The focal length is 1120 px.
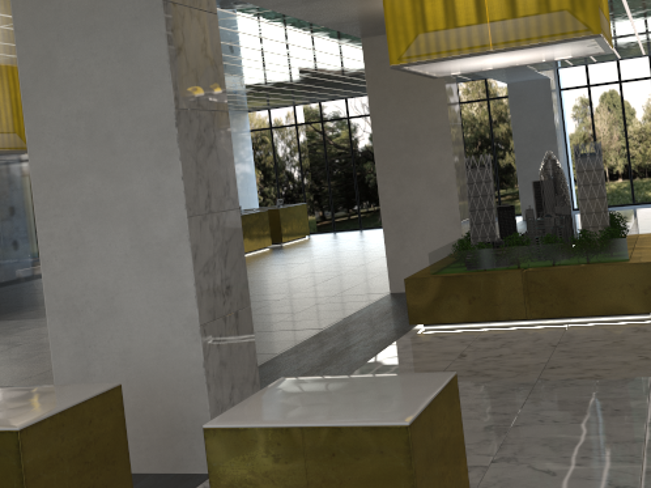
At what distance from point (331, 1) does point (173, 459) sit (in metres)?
9.76

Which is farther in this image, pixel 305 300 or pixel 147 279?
pixel 305 300

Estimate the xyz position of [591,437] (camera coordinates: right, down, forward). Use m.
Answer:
(2.33, 1.72, 10.57)

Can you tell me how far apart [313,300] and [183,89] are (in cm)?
1392

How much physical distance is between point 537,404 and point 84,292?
4.87m

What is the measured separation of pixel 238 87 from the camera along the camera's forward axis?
1482 inches

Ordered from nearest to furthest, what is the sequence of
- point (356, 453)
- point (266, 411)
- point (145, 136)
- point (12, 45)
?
point (356, 453), point (266, 411), point (145, 136), point (12, 45)

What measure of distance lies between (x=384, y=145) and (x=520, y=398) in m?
11.8

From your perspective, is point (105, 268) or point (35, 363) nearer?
point (105, 268)

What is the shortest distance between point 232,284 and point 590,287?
25.9ft

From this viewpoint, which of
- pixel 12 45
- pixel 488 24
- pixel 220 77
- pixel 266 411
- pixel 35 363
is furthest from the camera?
pixel 12 45

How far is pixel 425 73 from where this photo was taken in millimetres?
19492

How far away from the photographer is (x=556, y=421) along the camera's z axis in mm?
11272

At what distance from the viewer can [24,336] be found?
2224 centimetres

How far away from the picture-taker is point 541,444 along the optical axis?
1047 cm

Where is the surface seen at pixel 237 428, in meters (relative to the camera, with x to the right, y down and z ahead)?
(-0.55, 1.12, 6.84)

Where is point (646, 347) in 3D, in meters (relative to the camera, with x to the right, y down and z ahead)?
(3.96, 1.28, 14.90)

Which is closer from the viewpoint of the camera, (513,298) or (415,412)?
(415,412)

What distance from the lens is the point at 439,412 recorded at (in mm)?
7351

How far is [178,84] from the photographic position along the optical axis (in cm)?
1020

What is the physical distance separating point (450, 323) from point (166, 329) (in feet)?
28.7

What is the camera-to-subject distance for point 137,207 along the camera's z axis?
33.7ft

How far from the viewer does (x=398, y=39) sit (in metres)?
17.4
